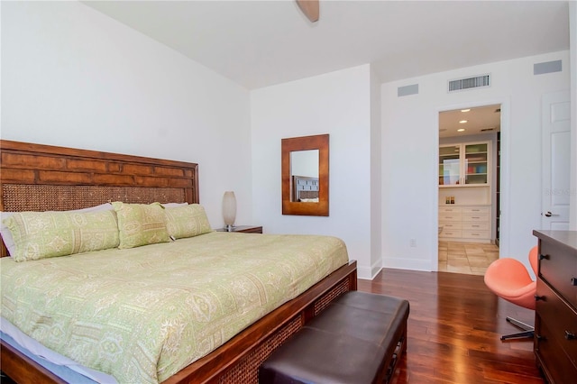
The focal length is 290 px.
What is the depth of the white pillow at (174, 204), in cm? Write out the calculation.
Edges: (161, 205), (188, 203)
True span ≈ 29.7 cm
Apparent span = √((188 - 161)² + (205 - 203)²) = 27 px
Distance from the camera = focal length × true span / apparent span = 290 × 29.7 / 27 = 319.0 cm
